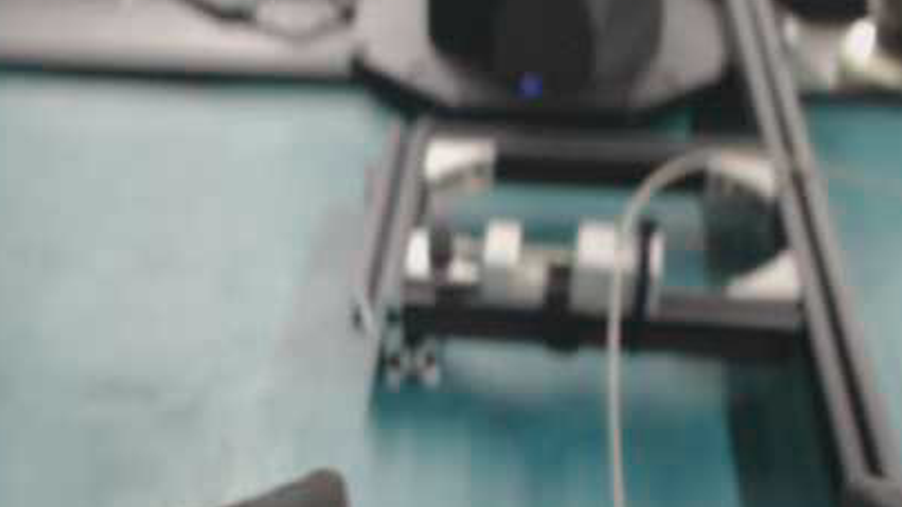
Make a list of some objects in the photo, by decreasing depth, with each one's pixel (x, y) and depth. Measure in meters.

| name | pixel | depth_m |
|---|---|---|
| black metal frame | [722, 327] | 0.521 |
| white cylindrical object | [599, 255] | 0.499 |

